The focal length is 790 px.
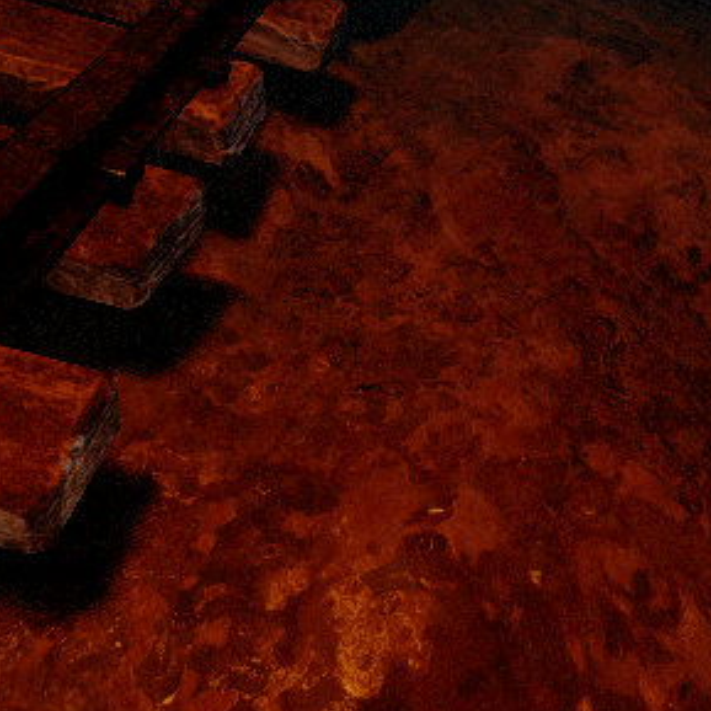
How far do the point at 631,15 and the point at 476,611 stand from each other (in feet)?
7.05

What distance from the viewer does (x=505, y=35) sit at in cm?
236

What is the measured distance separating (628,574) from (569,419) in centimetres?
29

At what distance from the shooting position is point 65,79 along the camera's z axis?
4.66 feet

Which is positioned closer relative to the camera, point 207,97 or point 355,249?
point 207,97

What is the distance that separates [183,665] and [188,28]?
1.05m

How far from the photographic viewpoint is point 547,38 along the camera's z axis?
2332 mm

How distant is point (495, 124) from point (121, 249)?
4.14 feet

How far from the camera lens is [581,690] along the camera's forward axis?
103 cm

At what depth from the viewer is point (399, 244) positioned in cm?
176

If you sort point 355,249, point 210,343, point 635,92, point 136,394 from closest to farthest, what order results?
point 136,394
point 210,343
point 355,249
point 635,92

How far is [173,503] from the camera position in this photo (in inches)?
47.2

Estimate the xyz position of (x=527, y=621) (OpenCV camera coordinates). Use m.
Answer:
(0.23, 0.34, 1.06)

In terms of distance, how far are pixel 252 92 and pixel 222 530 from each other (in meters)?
0.83

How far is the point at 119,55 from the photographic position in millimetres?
1317

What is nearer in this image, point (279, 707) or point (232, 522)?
point (279, 707)

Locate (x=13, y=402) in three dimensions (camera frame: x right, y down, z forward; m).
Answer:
(-0.38, 0.05, 0.95)

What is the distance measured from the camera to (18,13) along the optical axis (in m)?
1.53

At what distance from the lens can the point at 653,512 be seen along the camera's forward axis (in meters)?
1.24

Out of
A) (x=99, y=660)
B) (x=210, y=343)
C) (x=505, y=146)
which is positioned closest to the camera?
(x=99, y=660)

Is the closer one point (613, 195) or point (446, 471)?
point (446, 471)

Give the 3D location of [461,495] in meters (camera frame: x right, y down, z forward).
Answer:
(0.17, 0.20, 1.20)

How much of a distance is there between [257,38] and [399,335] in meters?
0.77
